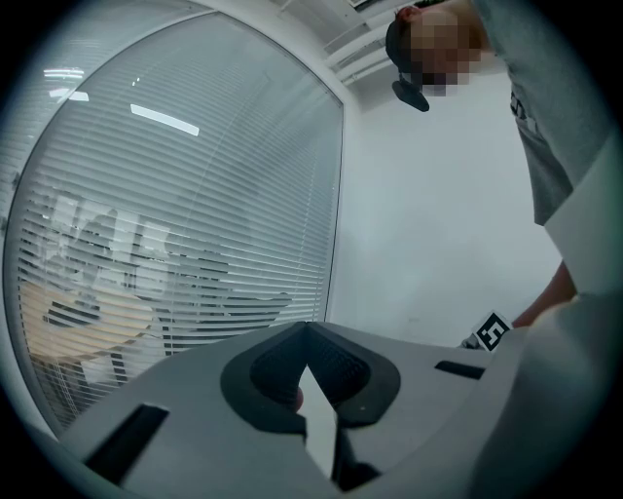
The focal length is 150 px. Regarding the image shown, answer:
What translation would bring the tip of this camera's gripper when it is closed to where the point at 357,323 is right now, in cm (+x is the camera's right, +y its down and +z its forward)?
(21.4, 30.5, 54.6)

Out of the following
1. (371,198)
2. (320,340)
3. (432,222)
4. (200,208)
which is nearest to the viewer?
(320,340)

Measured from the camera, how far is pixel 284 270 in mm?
529

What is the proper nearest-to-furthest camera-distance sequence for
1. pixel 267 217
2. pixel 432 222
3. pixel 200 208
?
pixel 200 208 → pixel 267 217 → pixel 432 222

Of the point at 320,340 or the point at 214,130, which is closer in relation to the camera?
the point at 320,340

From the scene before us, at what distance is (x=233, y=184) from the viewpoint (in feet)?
1.271

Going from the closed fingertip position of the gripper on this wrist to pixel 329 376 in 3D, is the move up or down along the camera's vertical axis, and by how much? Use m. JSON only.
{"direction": "down", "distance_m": 0.024}

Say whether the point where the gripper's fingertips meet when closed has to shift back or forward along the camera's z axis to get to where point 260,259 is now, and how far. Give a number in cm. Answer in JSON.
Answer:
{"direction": "forward", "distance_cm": 35.0}

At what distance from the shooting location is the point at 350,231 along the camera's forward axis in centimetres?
75.4

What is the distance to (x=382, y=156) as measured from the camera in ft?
2.407

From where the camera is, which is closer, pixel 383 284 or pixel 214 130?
pixel 214 130

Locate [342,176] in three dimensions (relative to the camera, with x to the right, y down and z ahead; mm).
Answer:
(182, -443, 830)

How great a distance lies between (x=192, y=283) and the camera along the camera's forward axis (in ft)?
1.019

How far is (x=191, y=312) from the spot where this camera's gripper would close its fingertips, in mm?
388

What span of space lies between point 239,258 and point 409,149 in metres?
1.010

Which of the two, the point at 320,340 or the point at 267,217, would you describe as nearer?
the point at 320,340

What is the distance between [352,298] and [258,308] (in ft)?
1.478

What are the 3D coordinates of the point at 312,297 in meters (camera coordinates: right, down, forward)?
(0.003, 0.213, 0.632)

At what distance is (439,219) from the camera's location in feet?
1.795

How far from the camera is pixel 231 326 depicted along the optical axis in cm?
37.4

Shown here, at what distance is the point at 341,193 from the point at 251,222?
56.8 centimetres

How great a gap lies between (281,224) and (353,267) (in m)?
0.414

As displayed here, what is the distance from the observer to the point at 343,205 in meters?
0.801

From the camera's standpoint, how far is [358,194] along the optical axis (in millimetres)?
767

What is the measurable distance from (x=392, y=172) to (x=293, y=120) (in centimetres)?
57.4

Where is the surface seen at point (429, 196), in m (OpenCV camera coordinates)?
(0.573, -0.260, 0.582)

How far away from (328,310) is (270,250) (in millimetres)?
435
